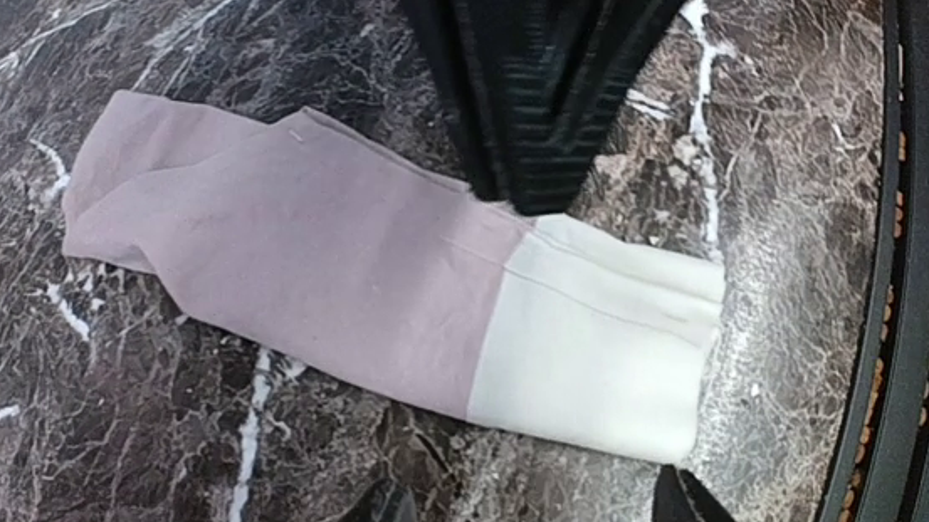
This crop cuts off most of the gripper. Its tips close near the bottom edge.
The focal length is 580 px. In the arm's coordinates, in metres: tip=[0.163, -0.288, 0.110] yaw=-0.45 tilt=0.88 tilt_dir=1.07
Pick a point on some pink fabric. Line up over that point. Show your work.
Pink fabric: pixel (291, 235)
Going straight down, the gripper lands at: (515, 483)
Error right in the image ≈ -0.090 m
Error up in the image ≈ 0.091 m
Image right, in the arm's axes = (cos(yaw), sin(yaw)) = (cos(-0.45), sin(-0.45)) = (0.900, -0.435)
Image up, in the arm's axes = (-sin(yaw), cos(yaw)) = (0.435, 0.900)
Move = error right × image right + error up × image up = -0.090 × (0.900, -0.435) + 0.091 × (0.435, 0.900) = (-0.041, 0.121) m
New position = tip + move = (0.163, -0.288) + (-0.041, 0.121) = (0.122, -0.167) m
Distance to move = √((-0.041)² + 0.121²) = 0.128 m
Lined up before moving (within 0.02 m)? 0.128 ≥ 0.02, so no
